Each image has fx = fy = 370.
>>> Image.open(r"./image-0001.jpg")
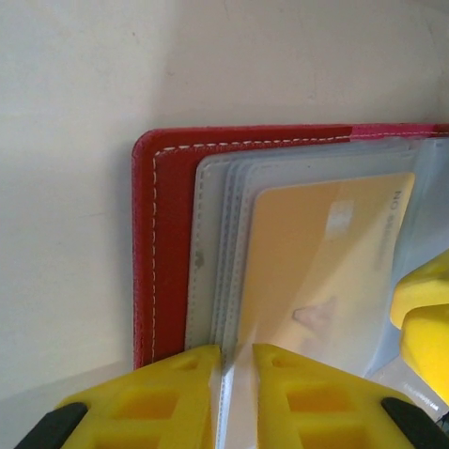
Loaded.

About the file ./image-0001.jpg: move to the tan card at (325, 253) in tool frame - 25 millimetres to the right; 22 millimetres up; 18 millimetres forward
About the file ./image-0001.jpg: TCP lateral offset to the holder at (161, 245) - 14 millimetres to the left
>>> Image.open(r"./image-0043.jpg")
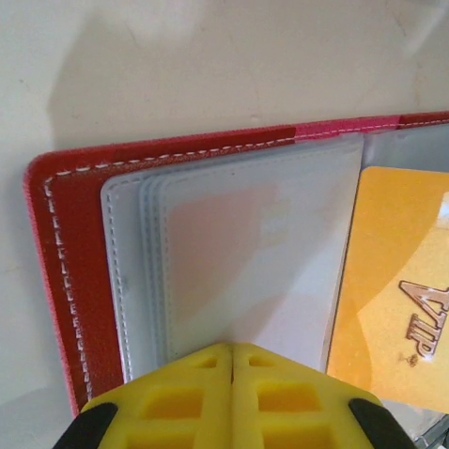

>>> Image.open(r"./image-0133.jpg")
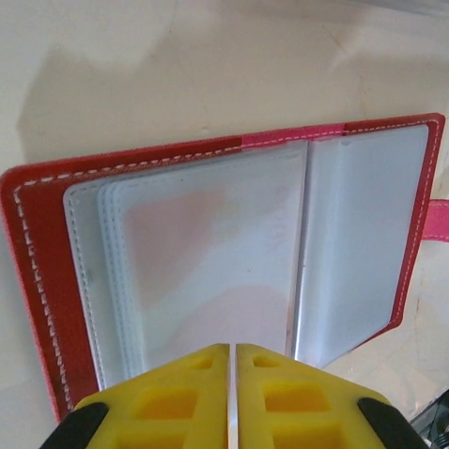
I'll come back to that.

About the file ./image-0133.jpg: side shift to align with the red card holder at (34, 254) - 41 millimetres to the left
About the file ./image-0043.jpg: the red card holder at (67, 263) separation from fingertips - 50 millimetres
